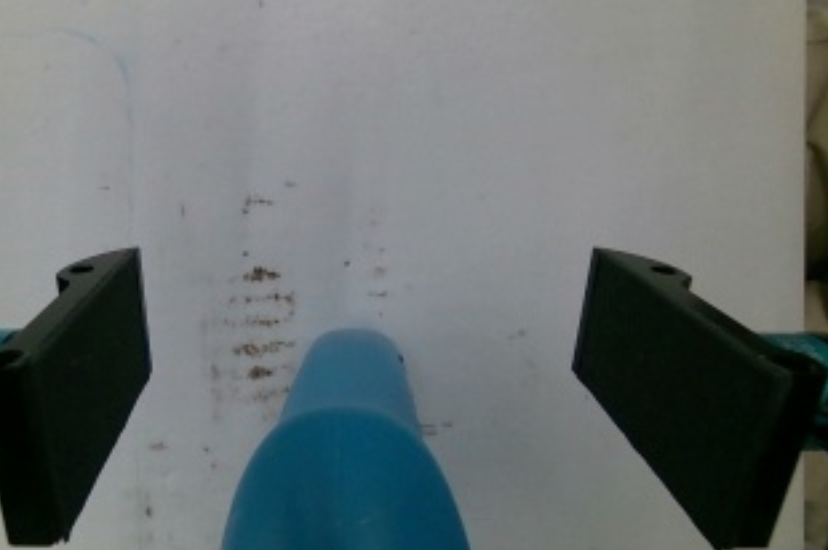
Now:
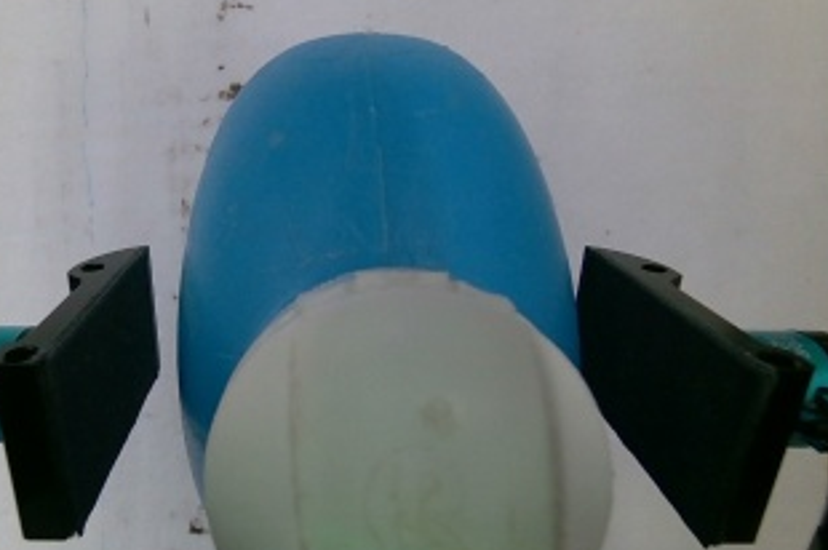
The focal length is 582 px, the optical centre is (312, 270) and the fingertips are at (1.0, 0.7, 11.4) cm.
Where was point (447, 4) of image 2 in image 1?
[440, 200]
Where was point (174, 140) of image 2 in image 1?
[206, 315]
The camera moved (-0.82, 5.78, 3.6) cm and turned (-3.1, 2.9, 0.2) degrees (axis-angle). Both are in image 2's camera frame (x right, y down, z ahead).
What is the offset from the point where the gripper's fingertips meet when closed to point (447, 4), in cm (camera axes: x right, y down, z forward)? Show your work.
Same point in image 1: (440, 200)
Lens distortion: small
Corrected for the turn = (440, 200) rotated by (3.1, -2.9, -0.2) degrees = (410, 168)
Shift in y = 168 - 4 = 164 px
Pixels from centre = 168 - 270 = -102 px
Depth = (focal length * move down - pixels from centre * move ahead) / shift = (582 * 5.78 - (-102) * 3.6) / 164 = (3363.96 - (-367.2)) / 164 = 3731.16 / 164 = 22.8 cm
Right of the camera = (x - centre x) * depth / focal length = (447 - 312) * 22.8 / 582 = 5.3 cm
Down from the camera = (y - centre y) * depth / focal length = (4 - 270) * 22.8 / 582 = -10.4 cm
Offset = (right, down, depth) - fingertips = (5.3, -10.4, 22.8) - (1.0, 0.7, 11.4) = (4.3, -11.1, 11.4) cm
Between the fingers? no
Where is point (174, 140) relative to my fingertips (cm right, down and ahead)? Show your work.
Same point in image 1: (206, 315)
Lens distortion: small
Corrected for the turn = (206, 315) rotated by (3.1, -2.9, -0.2) degrees = (176, 284)
Shift in y = 284 - 140 = 144 px
Pixels from centre = 284 - 270 = 14 px
Depth = (focal length * move down - pixels from centre * move ahead) / shift = (582 * 5.78 - 14 * 3.6) / 144 = (3363.96 - 50.4) / 144 = 3313.56 / 144 = 23.0 cm
Right of the camera = (x - centre x) * depth / focal length = (174 - 312) * 23.0 / 582 = -5.5 cm
Down from the camera = (y - centre y) * depth / focal length = (140 - 270) * 23.0 / 582 = -5.1 cm
Offset = (right, down, depth) - fingertips = (-5.5, -5.1, 23.0) - (1.0, 0.7, 11.4) = (-6.5, -5.8, 11.6) cm
Between the fingers? no
